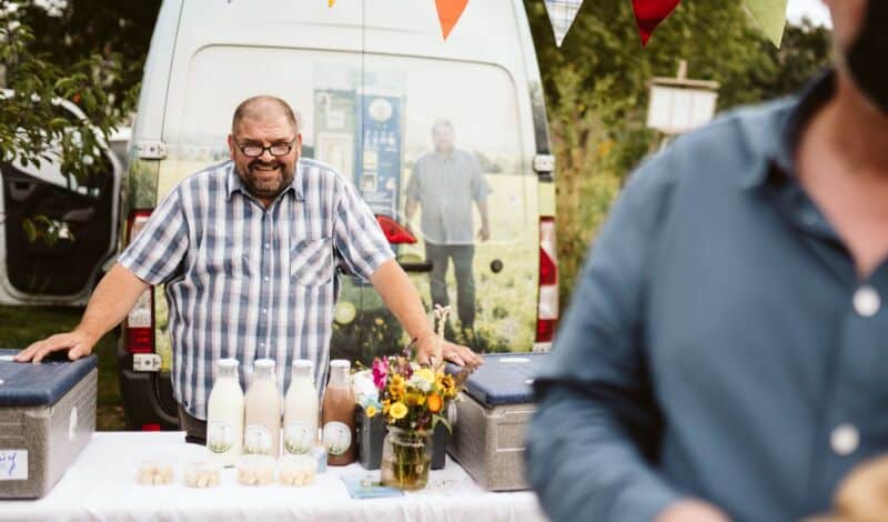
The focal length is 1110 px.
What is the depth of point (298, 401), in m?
2.61
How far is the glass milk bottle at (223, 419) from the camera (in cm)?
259.6
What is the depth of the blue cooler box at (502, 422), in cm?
254.5
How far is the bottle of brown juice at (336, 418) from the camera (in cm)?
268.2
